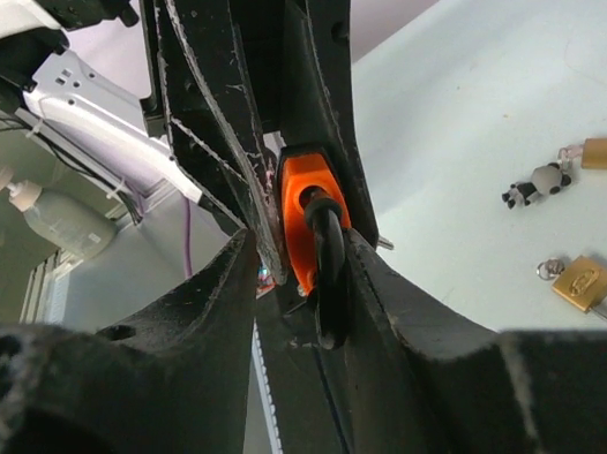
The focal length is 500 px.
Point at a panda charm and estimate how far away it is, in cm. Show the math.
Position in the image: (551, 180)
Opposite edges: (503, 202), (564, 172)
Span in the image = √((564 − 503)² + (202 − 172)²) = 68 px
Real span ≈ 5.8 cm
Depth = focal length × real span ÷ span in the image = 500 × 5.8 ÷ 68 = 42.6 cm
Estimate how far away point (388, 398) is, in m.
0.07
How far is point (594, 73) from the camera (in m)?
0.50
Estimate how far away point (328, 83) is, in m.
0.18
